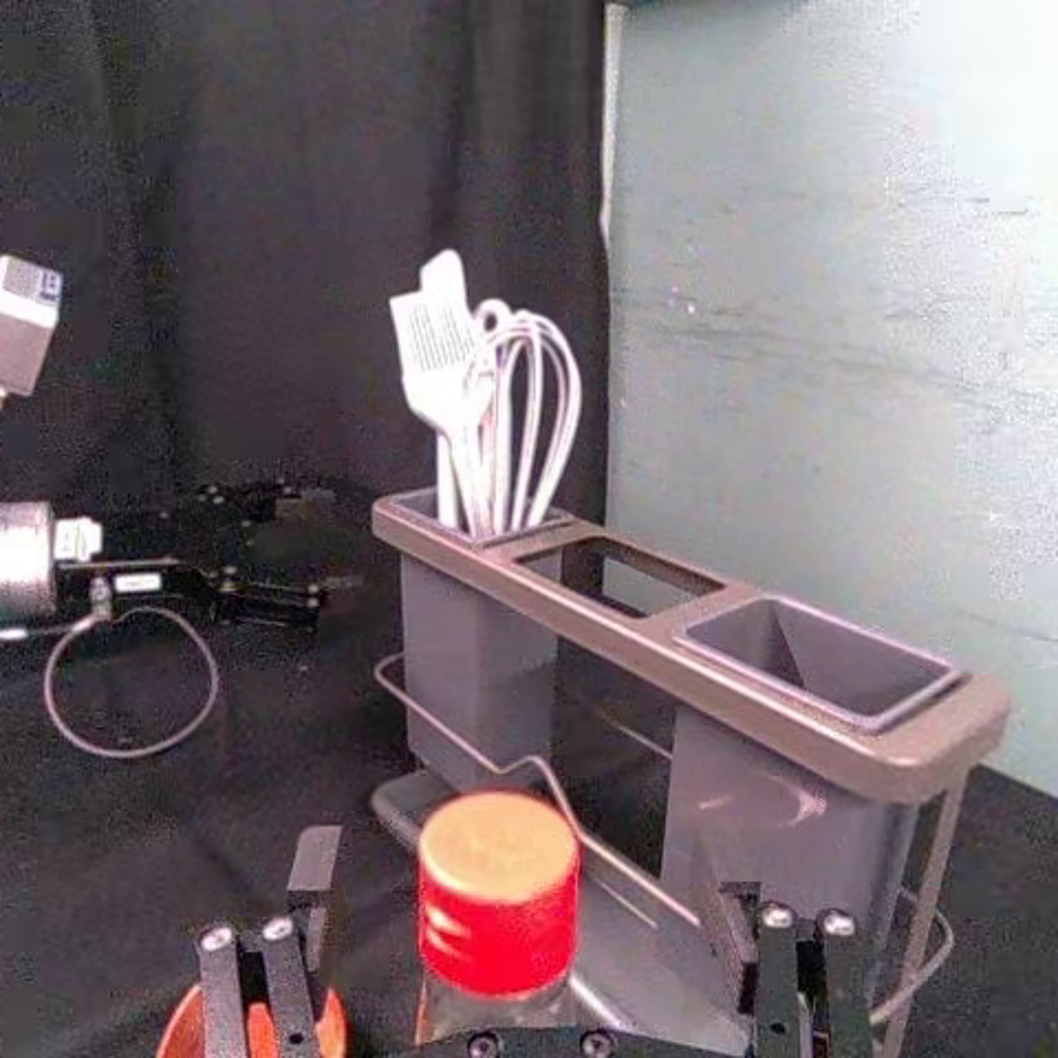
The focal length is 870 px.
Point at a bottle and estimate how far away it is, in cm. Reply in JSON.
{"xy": [497, 849], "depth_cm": 15.6}
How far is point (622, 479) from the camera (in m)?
1.04
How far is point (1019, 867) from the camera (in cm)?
39.0
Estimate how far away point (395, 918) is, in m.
0.37
